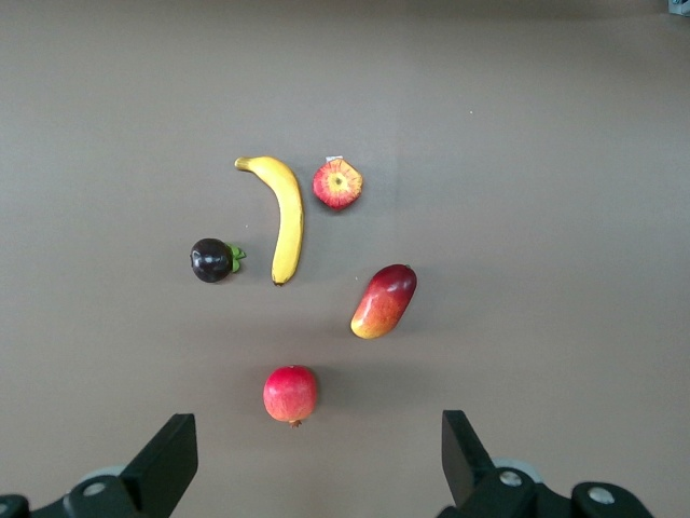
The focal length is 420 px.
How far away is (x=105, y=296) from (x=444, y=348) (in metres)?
0.522

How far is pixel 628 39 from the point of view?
606 mm

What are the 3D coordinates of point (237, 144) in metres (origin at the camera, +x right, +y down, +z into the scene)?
(-0.162, -0.175, 0.610)

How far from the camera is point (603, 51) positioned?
607 millimetres

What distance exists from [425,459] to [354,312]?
26.2cm

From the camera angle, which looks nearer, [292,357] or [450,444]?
[450,444]

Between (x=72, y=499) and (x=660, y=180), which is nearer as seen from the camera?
(x=72, y=499)

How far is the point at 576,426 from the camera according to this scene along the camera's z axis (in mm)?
657

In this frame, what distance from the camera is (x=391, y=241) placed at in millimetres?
627

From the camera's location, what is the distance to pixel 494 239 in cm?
62.9

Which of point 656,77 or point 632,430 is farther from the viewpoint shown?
point 632,430

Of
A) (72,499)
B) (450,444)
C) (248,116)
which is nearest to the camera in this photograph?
(72,499)

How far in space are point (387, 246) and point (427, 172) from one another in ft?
0.409

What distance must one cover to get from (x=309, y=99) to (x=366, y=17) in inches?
5.56

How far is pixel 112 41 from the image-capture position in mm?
593

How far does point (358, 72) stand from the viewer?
603 mm

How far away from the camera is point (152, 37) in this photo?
593 mm

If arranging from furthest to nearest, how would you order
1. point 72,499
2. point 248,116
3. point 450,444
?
point 248,116 → point 450,444 → point 72,499

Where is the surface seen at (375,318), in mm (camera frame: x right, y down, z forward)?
(38, 77, 584)

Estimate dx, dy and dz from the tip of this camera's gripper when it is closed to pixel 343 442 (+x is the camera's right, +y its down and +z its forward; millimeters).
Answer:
(3, 219, 489)

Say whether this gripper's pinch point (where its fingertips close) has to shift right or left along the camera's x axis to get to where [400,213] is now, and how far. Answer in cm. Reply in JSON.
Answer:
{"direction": "right", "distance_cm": 8.8}

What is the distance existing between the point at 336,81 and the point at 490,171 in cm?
26.1

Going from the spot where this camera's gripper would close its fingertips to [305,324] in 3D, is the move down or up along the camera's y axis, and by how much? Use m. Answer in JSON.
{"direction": "down", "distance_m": 0.030}

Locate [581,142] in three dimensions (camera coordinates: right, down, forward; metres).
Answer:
(0.348, -0.180, 0.619)

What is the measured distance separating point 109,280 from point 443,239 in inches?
19.91

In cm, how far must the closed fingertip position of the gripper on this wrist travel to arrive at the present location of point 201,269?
45.5

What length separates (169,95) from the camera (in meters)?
0.601
